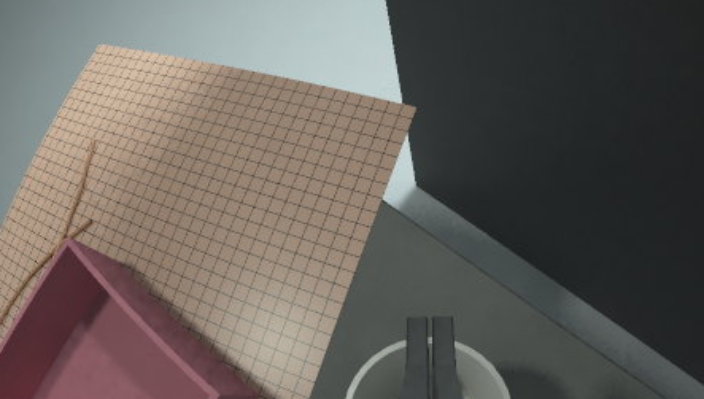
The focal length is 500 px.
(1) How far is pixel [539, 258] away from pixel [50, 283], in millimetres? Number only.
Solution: 915
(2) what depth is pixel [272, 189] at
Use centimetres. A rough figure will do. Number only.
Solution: 40
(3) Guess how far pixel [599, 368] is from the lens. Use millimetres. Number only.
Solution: 302
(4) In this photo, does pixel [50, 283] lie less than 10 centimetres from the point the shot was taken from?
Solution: No
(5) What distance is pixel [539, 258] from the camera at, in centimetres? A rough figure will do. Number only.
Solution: 100
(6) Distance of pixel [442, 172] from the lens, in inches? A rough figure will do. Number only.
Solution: 39
